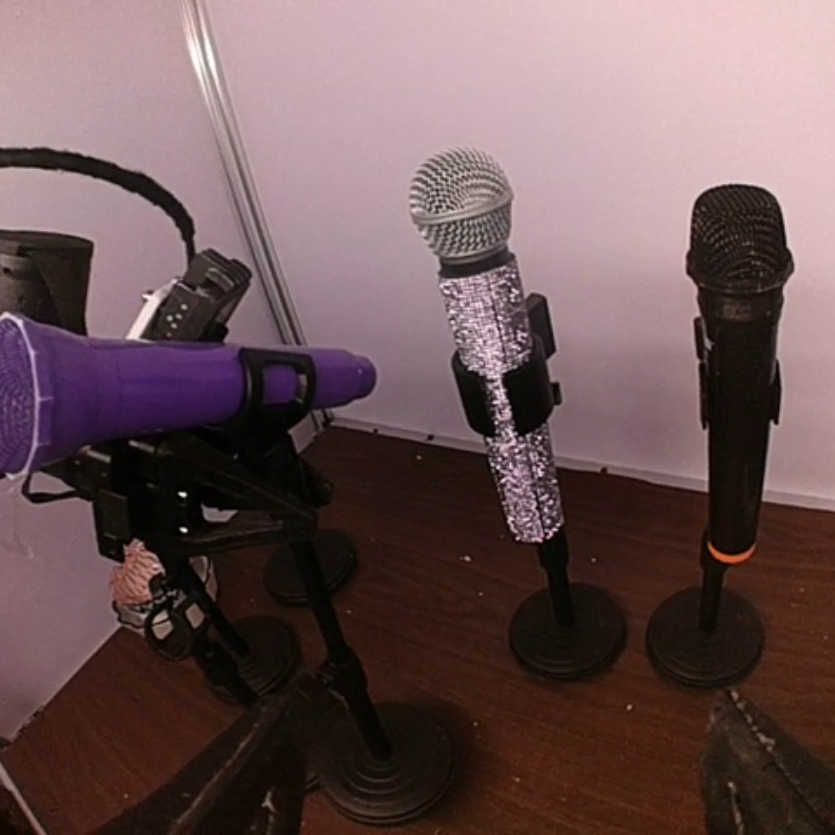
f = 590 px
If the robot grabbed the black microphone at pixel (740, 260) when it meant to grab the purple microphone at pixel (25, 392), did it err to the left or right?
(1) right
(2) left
1
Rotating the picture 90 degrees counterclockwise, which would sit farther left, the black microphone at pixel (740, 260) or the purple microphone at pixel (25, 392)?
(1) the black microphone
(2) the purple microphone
1
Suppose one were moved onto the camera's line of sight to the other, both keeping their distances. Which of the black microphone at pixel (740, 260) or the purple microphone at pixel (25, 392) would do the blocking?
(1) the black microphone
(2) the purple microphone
2
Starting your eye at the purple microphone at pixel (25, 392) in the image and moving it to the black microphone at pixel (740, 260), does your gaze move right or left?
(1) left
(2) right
2
